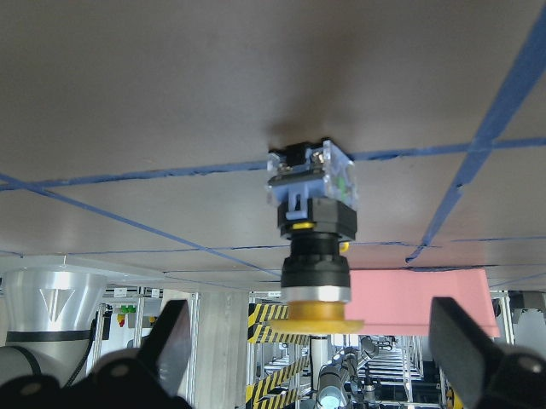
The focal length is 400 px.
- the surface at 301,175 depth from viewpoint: 0.166 m
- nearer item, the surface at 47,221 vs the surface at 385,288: The surface at 47,221
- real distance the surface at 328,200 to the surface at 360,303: 0.503 m
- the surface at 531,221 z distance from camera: 0.303 m
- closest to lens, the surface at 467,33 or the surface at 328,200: The surface at 467,33
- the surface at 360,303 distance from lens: 0.631 m
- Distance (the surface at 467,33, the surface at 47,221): 0.324 m
